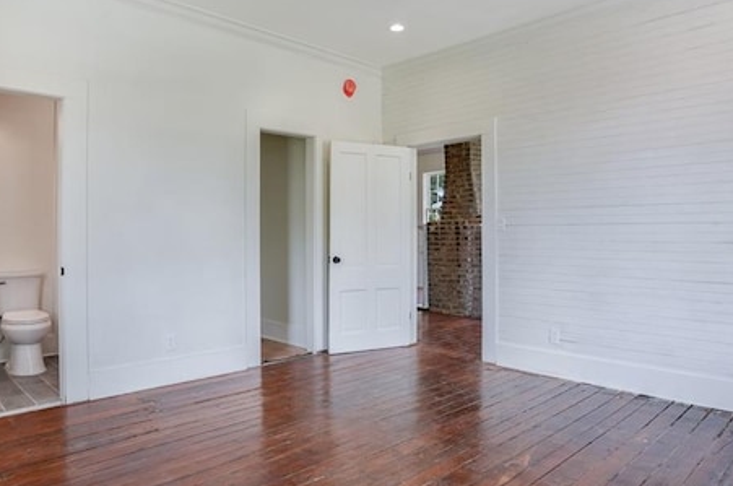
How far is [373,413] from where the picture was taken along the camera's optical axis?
349 cm

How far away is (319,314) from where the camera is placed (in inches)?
207

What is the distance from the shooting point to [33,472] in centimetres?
262

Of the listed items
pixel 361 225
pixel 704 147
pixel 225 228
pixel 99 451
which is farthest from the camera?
pixel 361 225

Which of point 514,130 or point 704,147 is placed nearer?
point 704,147

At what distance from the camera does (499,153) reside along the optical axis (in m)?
4.73

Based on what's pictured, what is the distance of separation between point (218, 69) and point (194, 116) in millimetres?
496

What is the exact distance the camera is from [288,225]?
18.4 feet

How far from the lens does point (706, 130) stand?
11.9 ft

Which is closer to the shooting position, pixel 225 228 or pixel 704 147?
pixel 704 147

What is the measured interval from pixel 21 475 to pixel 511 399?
119 inches

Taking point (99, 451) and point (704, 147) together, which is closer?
point (99, 451)

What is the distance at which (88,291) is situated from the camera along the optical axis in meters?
3.69

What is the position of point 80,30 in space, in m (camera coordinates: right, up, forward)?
(-2.03, 1.51, 3.64)

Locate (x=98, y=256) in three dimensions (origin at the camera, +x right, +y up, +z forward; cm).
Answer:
(-194, -9, 374)

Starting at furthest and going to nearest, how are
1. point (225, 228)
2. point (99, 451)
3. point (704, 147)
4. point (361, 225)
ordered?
point (361, 225) → point (225, 228) → point (704, 147) → point (99, 451)

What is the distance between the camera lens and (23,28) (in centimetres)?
340

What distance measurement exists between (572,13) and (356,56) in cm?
209

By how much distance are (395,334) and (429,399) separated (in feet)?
5.73

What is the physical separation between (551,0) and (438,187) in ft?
17.0

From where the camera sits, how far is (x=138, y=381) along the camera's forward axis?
3.95 metres

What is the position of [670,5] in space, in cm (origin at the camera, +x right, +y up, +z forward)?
(220, 172, 377)

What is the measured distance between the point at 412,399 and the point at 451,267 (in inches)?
170
